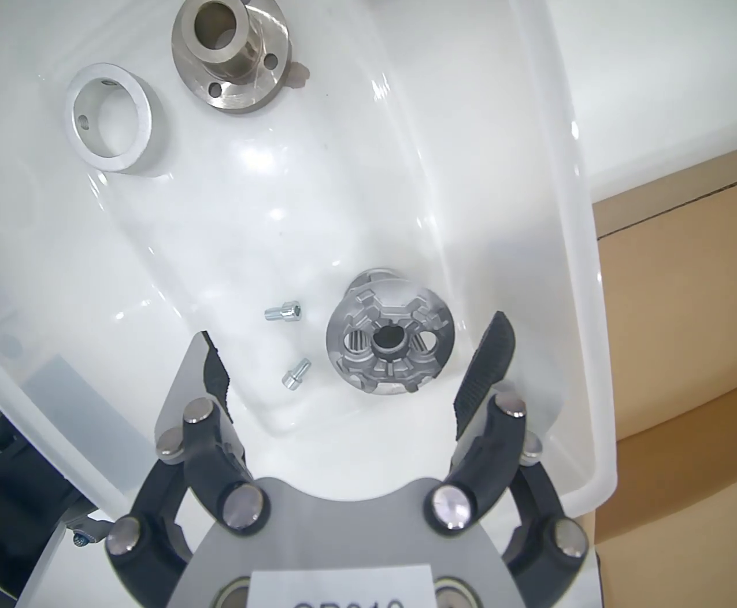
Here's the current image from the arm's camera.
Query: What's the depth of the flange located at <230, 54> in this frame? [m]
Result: 0.114 m or so.
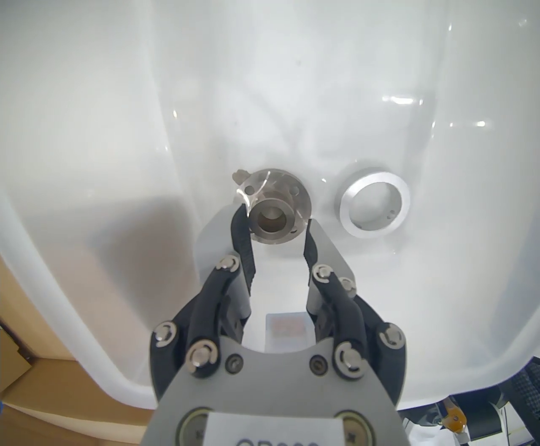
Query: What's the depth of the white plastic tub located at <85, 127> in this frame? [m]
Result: 0.075 m or so.
